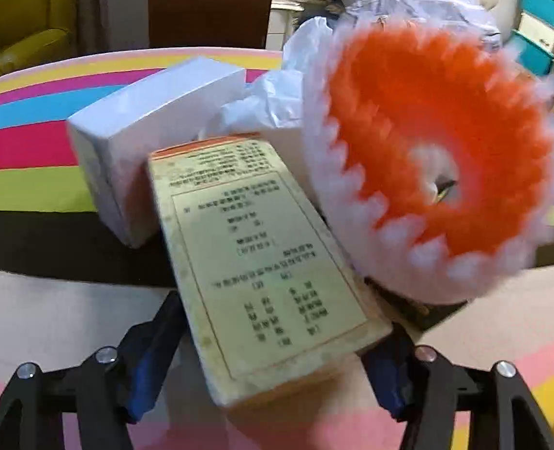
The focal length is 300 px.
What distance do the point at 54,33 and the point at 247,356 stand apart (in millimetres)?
1352

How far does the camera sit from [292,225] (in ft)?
0.331

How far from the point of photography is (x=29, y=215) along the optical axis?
144mm

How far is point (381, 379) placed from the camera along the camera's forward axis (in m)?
0.077

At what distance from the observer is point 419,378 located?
71 mm

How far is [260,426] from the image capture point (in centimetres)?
10.0

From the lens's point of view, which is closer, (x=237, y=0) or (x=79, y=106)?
(x=79, y=106)

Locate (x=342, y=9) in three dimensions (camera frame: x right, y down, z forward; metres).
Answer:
(0.361, -1.145, 1.266)

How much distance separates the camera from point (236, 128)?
136 mm

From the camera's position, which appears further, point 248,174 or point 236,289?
point 248,174

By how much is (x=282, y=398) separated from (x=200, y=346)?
0.188 feet

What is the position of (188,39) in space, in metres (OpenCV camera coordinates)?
(-0.192, -0.408, 0.546)

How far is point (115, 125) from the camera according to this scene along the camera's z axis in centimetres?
10.5

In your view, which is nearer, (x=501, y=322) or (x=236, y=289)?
(x=236, y=289)

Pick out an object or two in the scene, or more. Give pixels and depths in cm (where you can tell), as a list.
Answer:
- orange foam fruit net [437, 174]
- yellow printed carton [262, 266]: 9.1 cm
- striped table [25, 290]: 11.5 cm
- white box [151, 121]: 11.6 cm

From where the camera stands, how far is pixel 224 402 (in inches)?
2.57

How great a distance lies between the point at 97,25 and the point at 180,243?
1685mm

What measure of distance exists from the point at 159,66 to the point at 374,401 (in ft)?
1.233
